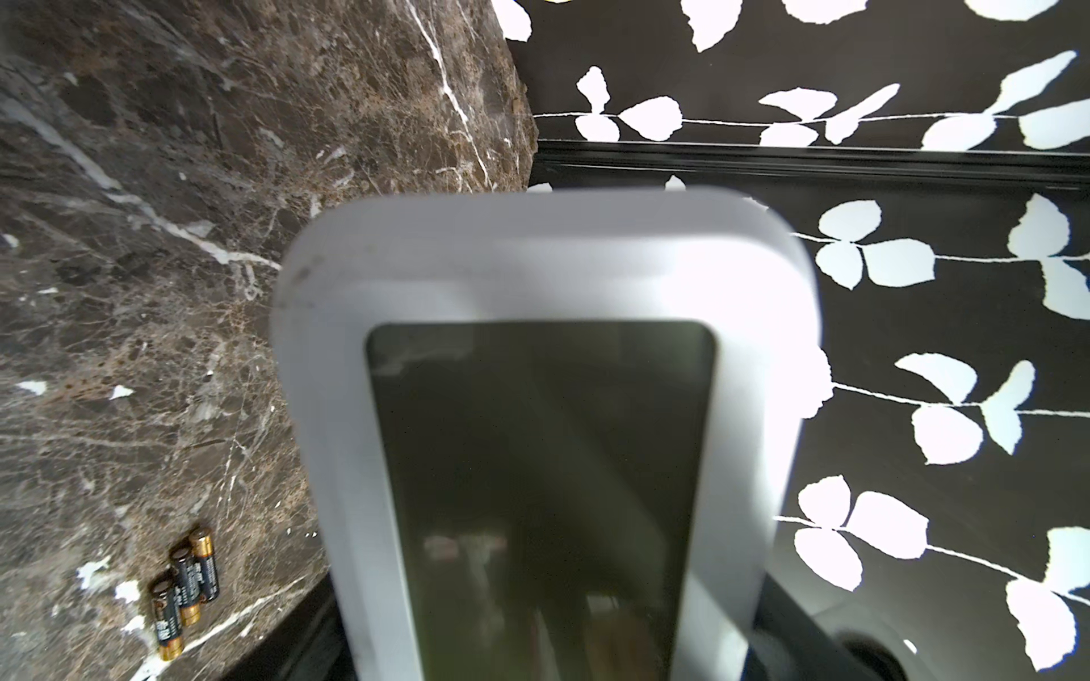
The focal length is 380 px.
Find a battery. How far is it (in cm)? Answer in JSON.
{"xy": [202, 535], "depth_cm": 22.2}
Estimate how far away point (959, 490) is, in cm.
50.2
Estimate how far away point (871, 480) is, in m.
0.529
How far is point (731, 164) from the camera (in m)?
0.657
